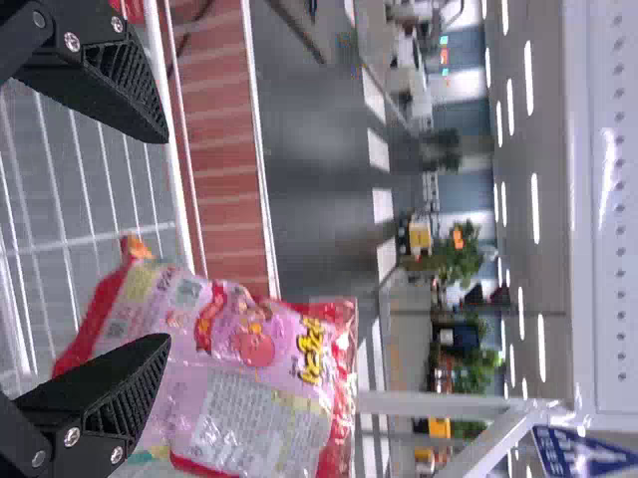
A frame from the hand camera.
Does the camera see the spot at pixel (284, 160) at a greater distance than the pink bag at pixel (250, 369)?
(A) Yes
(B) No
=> A
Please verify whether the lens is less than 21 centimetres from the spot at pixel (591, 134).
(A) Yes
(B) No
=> B
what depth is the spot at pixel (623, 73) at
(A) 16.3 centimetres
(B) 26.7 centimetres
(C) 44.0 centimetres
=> B
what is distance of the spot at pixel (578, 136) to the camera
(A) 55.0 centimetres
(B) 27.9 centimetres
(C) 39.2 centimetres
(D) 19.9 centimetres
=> B
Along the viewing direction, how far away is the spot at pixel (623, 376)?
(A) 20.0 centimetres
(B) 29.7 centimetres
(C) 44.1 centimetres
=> B
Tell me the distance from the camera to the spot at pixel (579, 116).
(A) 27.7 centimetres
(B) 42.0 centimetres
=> A
